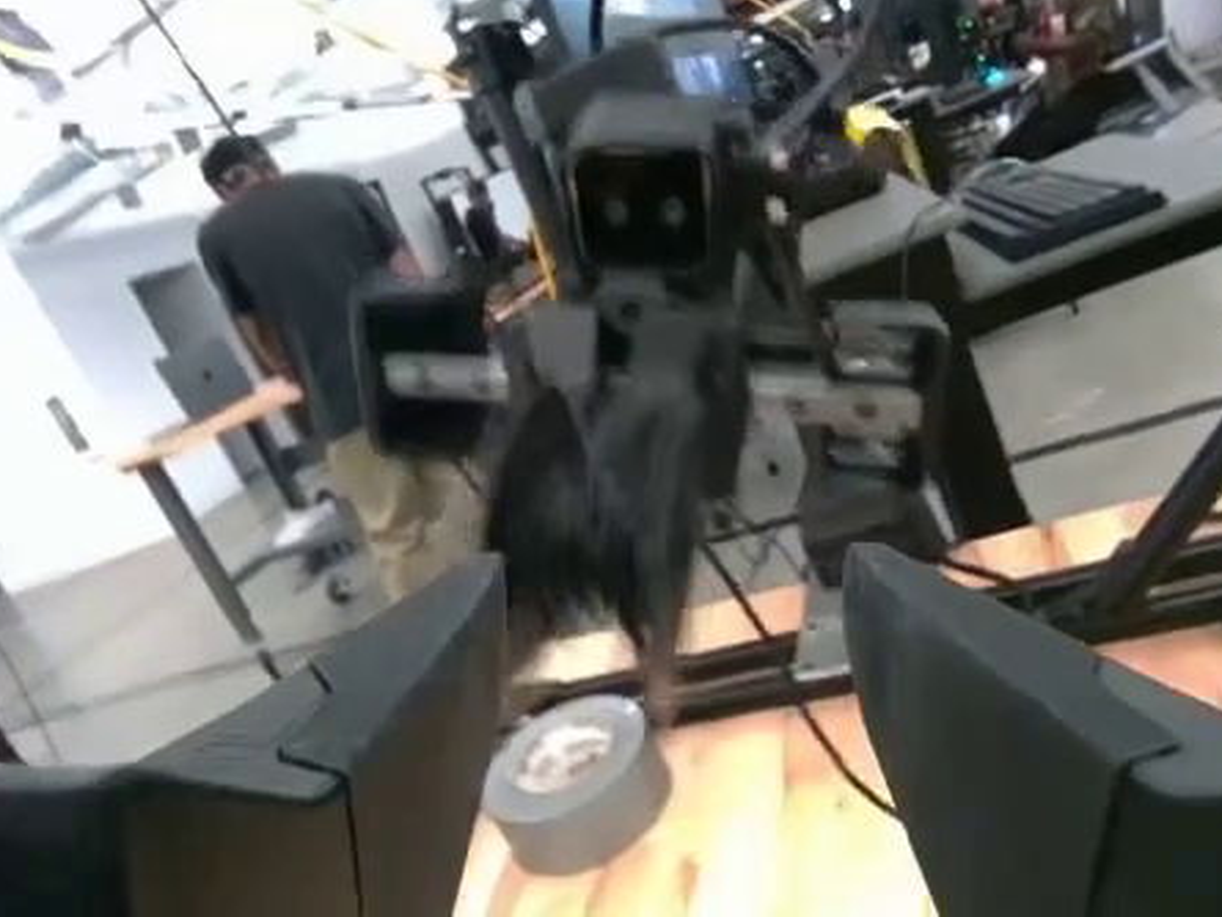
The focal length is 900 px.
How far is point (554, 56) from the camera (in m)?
0.892
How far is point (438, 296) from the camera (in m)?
0.284
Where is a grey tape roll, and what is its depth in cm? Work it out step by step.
Pixel: (579, 780)
Edge pixels: (504, 832), (650, 738)
Apparent size = sqrt((650 - 504)^2 + (832 - 738)^2) = 174 px
Actual size: about 12.1 cm
Depth = focal length * actual size / apparent size = 900 * 12.1 / 174 = 62.6 cm
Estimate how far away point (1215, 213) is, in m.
0.884
